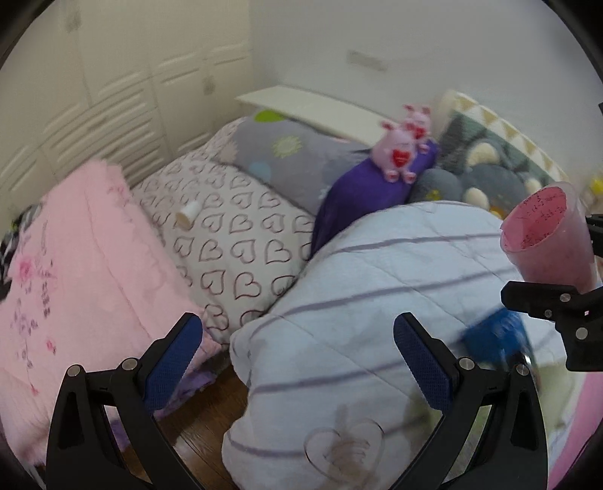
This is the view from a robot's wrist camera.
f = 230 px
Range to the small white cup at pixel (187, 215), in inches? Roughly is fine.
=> 30 in.
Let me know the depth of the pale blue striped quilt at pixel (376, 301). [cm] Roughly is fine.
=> 20 cm.
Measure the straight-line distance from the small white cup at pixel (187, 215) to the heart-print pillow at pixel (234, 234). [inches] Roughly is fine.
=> 7 in.
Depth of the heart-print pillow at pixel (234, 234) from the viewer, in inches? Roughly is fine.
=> 30 in.
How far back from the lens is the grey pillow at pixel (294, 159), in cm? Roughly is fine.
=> 84 cm.
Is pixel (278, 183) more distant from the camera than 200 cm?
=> No.
